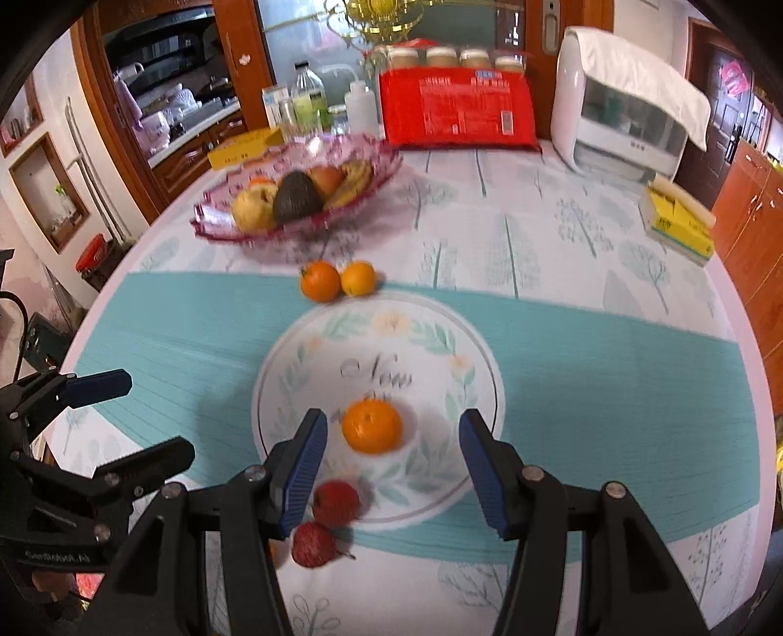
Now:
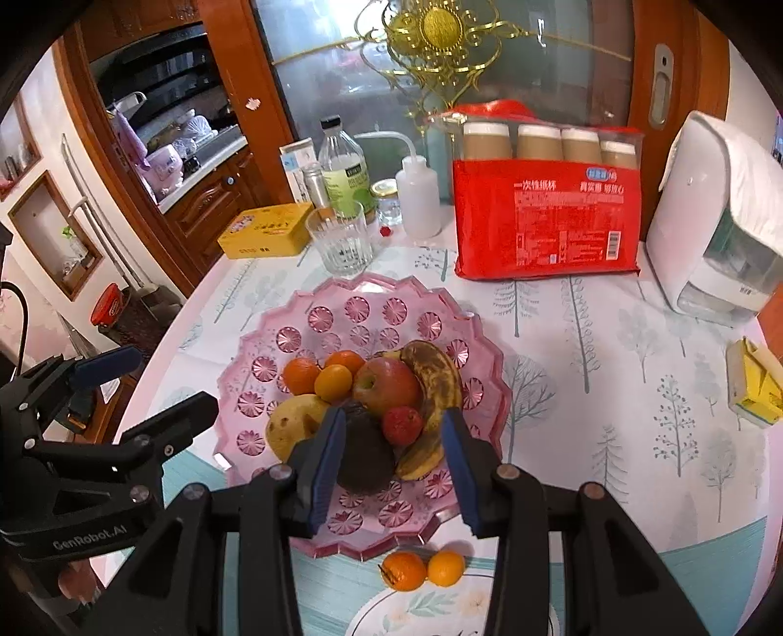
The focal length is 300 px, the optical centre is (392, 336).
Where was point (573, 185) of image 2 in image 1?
[464, 81]
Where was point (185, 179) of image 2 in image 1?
[171, 141]
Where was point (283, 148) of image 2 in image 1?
[264, 89]
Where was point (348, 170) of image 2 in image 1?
[311, 96]
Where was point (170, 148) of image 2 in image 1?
[160, 115]
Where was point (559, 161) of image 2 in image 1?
[454, 67]
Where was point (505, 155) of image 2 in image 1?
[413, 65]
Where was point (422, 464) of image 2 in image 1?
[339, 200]
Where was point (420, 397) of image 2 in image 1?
[344, 180]
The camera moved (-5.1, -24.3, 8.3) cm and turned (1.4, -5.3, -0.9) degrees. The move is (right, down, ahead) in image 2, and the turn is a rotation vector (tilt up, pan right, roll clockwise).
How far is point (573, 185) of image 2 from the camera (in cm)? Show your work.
In image 1: (464, 81)
Lens distortion: too large to triangulate
Estimated depth ≈ 27.3 cm
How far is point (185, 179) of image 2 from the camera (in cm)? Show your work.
In image 1: (171, 141)
Lens distortion: too large to triangulate
Estimated depth ≈ 98.0 cm
